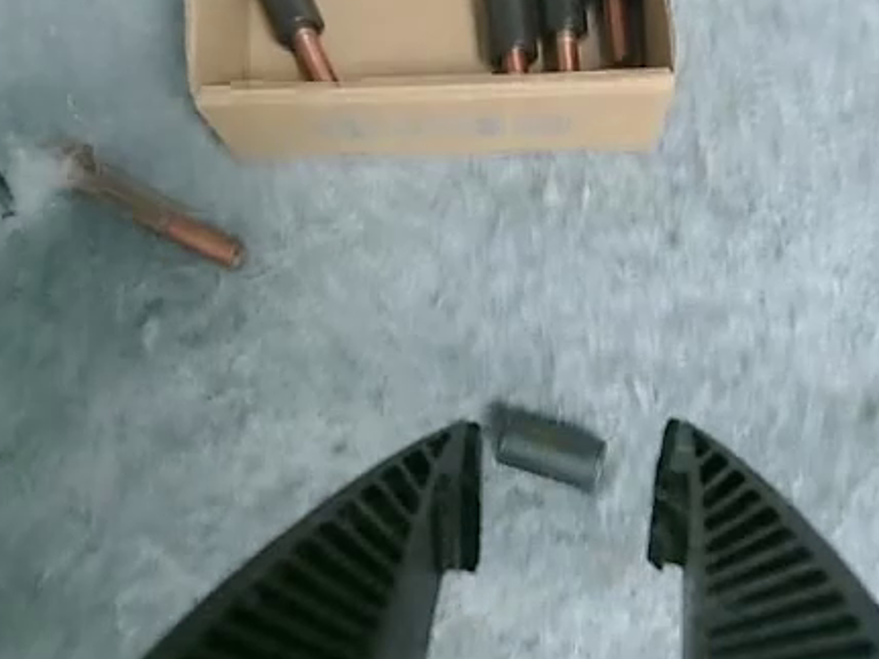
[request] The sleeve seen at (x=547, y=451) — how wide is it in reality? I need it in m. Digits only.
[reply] 0.019
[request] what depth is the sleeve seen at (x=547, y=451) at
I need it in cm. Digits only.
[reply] 29.7
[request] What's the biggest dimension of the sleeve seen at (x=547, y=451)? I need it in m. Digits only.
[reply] 0.042
